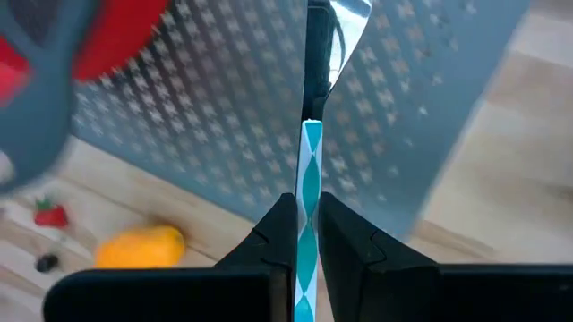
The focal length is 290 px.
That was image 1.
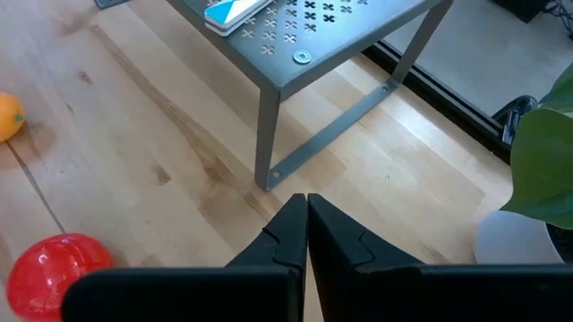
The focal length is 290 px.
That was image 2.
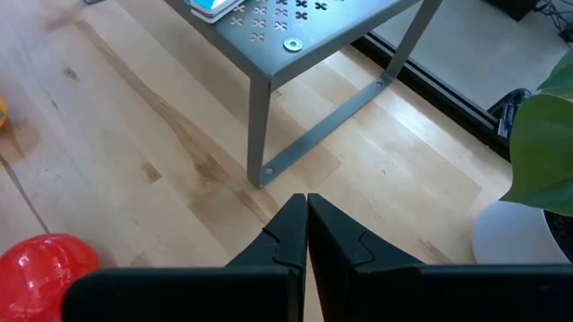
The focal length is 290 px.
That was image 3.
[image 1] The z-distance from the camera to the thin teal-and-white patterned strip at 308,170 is 4.0 inches.
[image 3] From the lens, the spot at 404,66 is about 13.1 inches away.
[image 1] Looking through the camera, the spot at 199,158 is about 6.8 inches away.
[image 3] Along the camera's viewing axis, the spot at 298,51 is 5.7 inches out.
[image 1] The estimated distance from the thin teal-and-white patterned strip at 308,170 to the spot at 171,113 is 4.3 inches.
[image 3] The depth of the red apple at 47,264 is 6.7 inches.
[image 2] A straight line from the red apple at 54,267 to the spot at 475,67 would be 83.0 inches long.
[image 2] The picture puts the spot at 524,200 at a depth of 5.2 inches.
